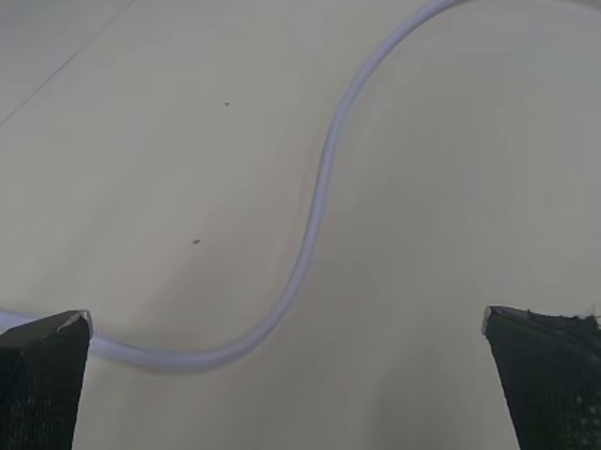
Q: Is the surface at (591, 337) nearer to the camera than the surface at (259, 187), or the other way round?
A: the surface at (591, 337)
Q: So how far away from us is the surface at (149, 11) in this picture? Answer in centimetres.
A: roughly 25.0 cm
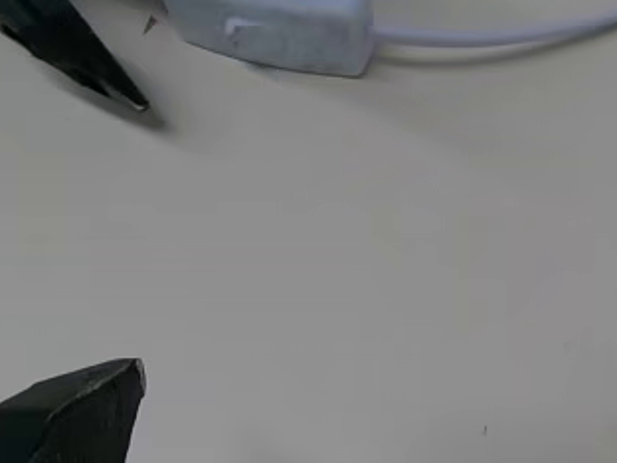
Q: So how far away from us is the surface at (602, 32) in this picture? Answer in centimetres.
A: roughly 21.2 cm
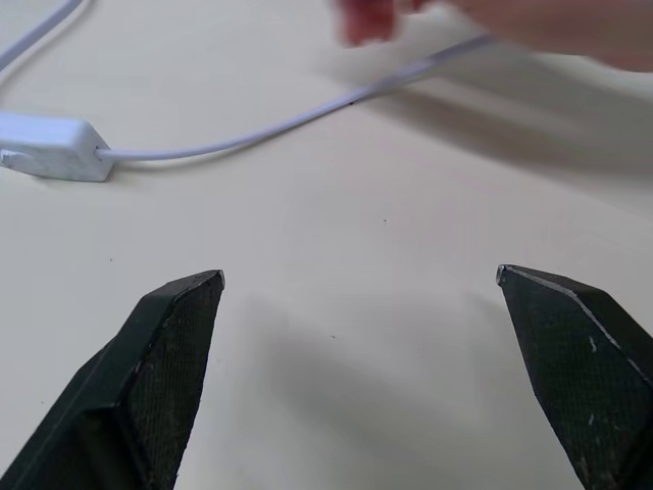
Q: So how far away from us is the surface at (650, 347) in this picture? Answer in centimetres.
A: roughly 6.2 cm
